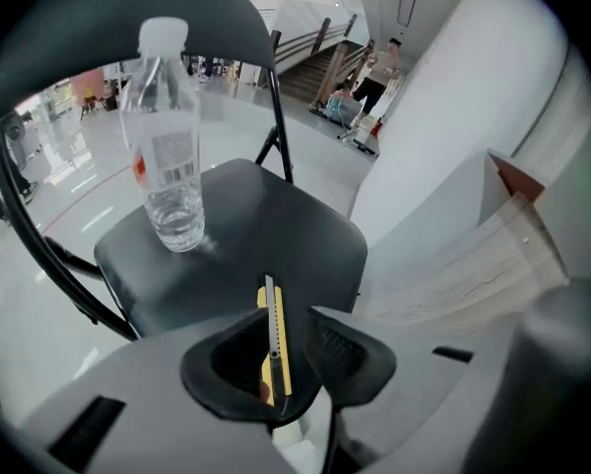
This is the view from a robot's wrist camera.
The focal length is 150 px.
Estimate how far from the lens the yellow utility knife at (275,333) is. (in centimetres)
Close to 15 cm.
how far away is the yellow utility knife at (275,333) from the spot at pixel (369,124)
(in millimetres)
It's about 4035 mm.
